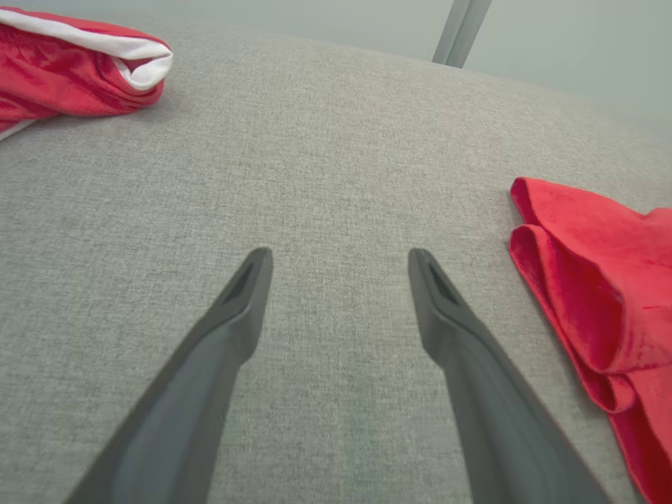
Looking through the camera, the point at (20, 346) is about 4.7 in away.
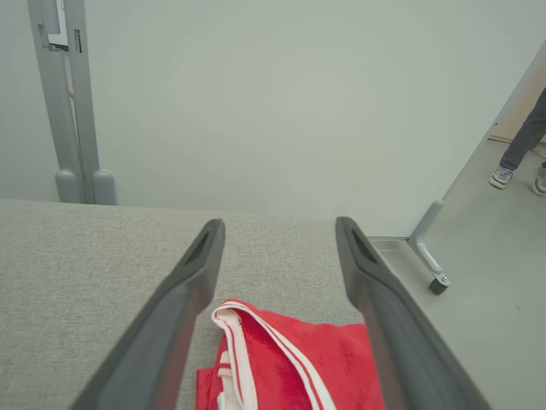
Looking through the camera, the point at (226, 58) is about 20.5 in away.
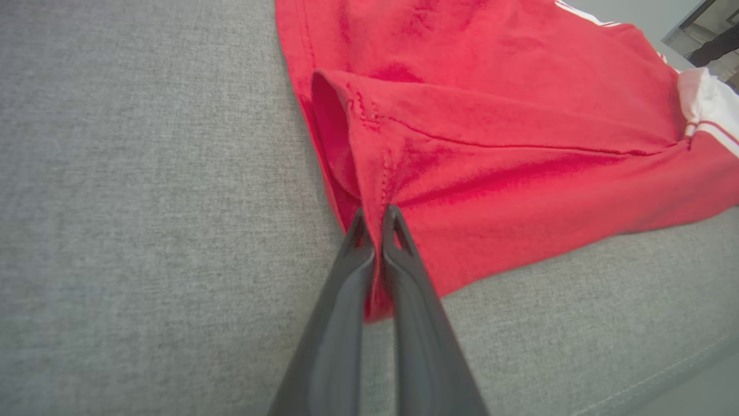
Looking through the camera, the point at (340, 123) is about 4.9 in away.
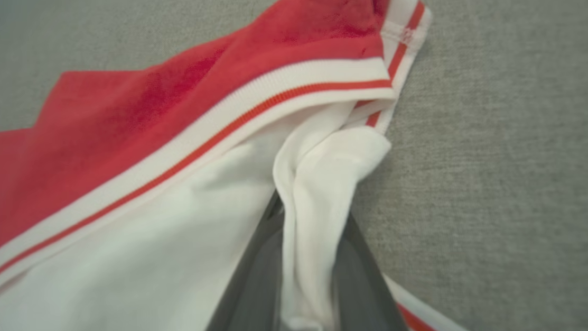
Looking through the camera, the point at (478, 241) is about 2.9 in away.
